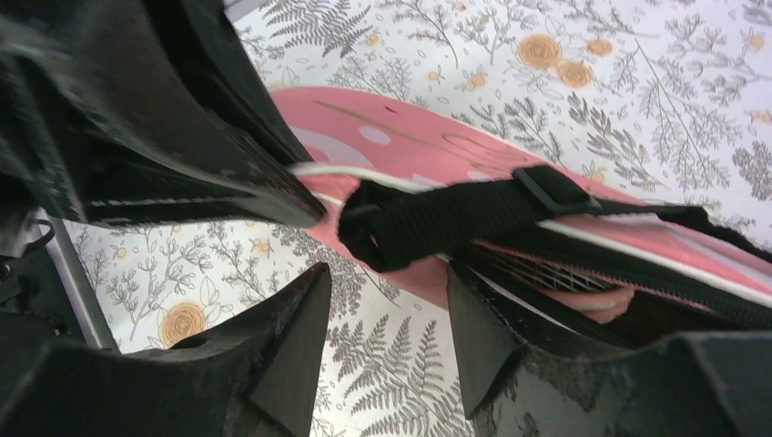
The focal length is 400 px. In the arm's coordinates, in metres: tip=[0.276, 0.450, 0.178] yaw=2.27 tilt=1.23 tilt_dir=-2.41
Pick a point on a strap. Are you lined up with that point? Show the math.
Strap: pixel (437, 218)
Spot straight below the gripper: (387, 271)
Offset right in the picture ≈ 0.019 m
Offset up in the picture ≈ 0.007 m
Picture right, in the arm's axes = (cos(yaw), sin(yaw)) = (cos(2.27), sin(2.27)) = (-0.644, 0.765)
Picture up, in the arm's axes = (-sin(yaw), cos(yaw)) = (-0.765, -0.644)
Move = offset right × picture right + offset up × picture up = 0.019 × (-0.644, 0.765) + 0.007 × (-0.765, -0.644) = (-0.018, 0.010) m
New position = tip + move = (0.276, 0.450) + (-0.018, 0.010) = (0.258, 0.460) m
Distance to move = √((-0.018)² + 0.010²) = 0.021 m
Lined up (within 0.02 m)? 0.021 ≥ 0.02, so no
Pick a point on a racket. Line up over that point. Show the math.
Racket: pixel (555, 278)
Spot straight below the gripper: (387, 271)
Offset right in the picture ≈ 0.060 m
Offset up in the picture ≈ -0.005 m
Picture right, in the arm's axes = (cos(yaw), sin(yaw)) = (cos(2.27), sin(2.27)) = (-0.644, 0.765)
Picture up, in the arm's axes = (-sin(yaw), cos(yaw)) = (-0.765, -0.644)
Move = offset right × picture right + offset up × picture up = 0.060 × (-0.644, 0.765) + (-0.005) × (-0.765, -0.644) = (-0.035, 0.049) m
New position = tip + move = (0.276, 0.450) + (-0.035, 0.049) = (0.241, 0.499) m
Distance to move = √((-0.035)² + 0.049²) = 0.060 m
Lined up already (within 0.02 m)? 0.060 ≥ 0.02, so no
